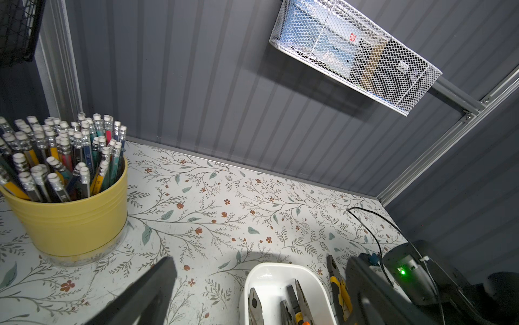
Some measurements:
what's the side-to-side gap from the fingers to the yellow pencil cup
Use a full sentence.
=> To line the gripper up with the yellow pencil cup, it needs to move 23.2 cm to the left.
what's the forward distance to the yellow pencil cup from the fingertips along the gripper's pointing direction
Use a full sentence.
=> Depth-wise, along the approach, the yellow pencil cup lies in front of the fingers by 10.7 cm.
